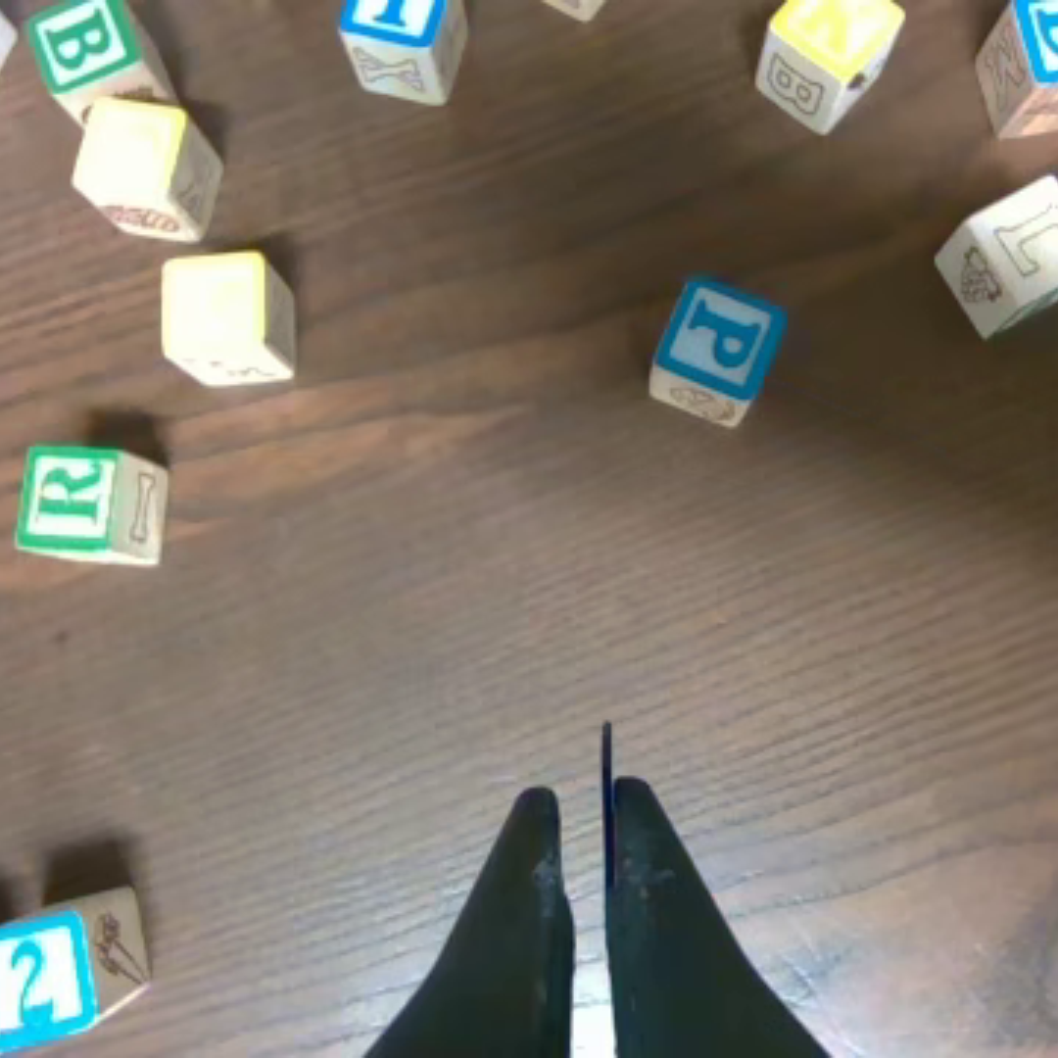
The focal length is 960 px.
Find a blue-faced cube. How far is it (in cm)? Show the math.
Location: (395, 63)
Edges: (348, 52), (462, 52)
Size in the image = 462 - 348 = 114 px
Actual size ≈ 3.6 cm
Distance = focal length × actual size / size in the image = 960 × 3.6 / 114 = 30.3 cm
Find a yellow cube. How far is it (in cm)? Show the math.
Location: (227, 292)
Edges: (223, 253), (232, 382)
Size in the image = √((232 - 223)² + (382 - 253)²) = 129 px
Actual size ≈ 3.8 cm
Distance = focal length × actual size / size in the image = 960 × 3.8 / 129 = 28.3 cm
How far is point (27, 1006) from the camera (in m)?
0.246
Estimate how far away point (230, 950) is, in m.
0.276
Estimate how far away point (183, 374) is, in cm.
30.3
